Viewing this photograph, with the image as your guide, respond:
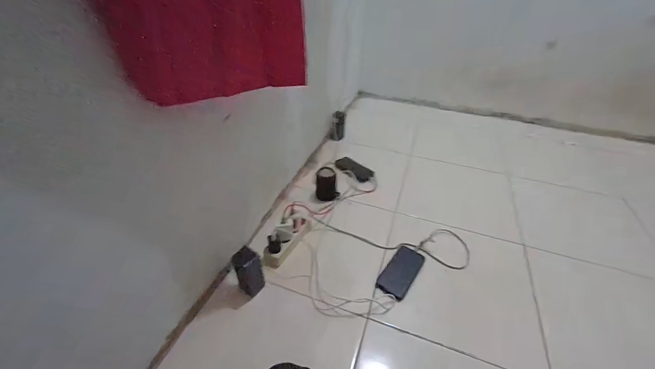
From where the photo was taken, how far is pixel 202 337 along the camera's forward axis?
0.627 m

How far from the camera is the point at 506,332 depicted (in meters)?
0.669

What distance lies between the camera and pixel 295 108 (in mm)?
985

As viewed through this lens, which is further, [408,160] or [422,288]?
[408,160]

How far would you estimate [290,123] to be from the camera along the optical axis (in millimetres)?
982

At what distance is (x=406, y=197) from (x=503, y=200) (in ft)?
1.061

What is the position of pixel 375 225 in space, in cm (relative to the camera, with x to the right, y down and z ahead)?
(15.8, 13.5, 93.3)

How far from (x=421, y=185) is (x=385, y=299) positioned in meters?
0.511

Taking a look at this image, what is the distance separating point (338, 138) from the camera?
4.232ft

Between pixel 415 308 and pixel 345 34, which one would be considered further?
pixel 345 34

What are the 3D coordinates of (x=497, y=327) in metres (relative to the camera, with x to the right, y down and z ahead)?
(0.412, 0.345, 0.681)

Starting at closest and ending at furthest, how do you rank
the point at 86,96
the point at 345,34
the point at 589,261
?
the point at 86,96, the point at 589,261, the point at 345,34

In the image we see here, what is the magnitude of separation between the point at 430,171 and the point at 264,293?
31.40 inches

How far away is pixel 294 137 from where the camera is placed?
3.362ft

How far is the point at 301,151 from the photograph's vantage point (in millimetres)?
1091

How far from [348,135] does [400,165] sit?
295 millimetres

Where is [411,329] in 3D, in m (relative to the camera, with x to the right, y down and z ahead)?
(0.198, 0.342, 0.667)

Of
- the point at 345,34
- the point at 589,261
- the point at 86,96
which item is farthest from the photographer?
the point at 345,34

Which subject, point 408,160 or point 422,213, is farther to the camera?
point 408,160

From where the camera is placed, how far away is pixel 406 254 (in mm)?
811

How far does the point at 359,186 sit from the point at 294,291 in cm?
48.7

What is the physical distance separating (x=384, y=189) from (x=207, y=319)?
2.296 ft

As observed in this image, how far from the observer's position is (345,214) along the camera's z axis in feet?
3.124
